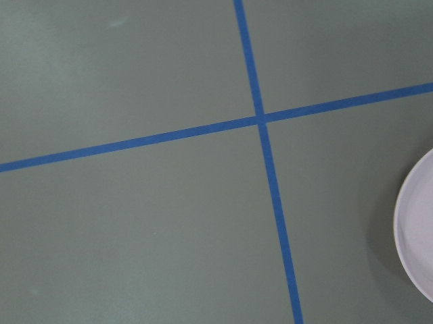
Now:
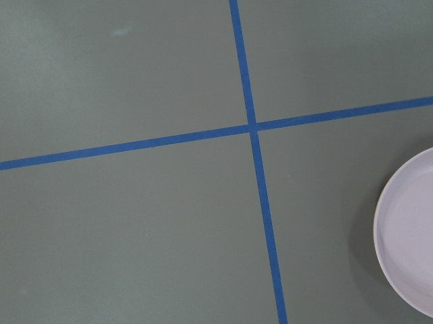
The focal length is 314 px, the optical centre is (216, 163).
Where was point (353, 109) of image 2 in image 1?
[370, 95]
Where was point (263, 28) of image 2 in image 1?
[269, 9]
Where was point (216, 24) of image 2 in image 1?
[218, 8]
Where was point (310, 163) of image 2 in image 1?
[323, 155]
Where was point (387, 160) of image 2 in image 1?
[408, 149]
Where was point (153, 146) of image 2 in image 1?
[156, 143]
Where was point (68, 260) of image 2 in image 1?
[77, 262]
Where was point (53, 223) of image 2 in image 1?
[60, 224]
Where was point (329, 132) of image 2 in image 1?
[344, 121]
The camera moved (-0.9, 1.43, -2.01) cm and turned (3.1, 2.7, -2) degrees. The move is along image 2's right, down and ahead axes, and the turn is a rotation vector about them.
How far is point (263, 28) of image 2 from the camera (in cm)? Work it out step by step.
In image 1: (269, 9)
Lens distortion: small
Without the rotation = (269, 9) rotated by (-3.1, -2.7, 2) degrees = (258, 32)
Disparity in x = 258 - 263 = -5 px, too small to triangulate
Depth by eye: about 38.8 cm
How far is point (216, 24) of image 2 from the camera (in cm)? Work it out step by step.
In image 1: (218, 8)
Lens distortion: small
Without the rotation = (218, 8) rotated by (-3.1, -2.7, 2) degrees = (208, 28)
Disparity in x = 208 - 216 = -8 px, too small to triangulate
Depth by eye: about 39.0 cm
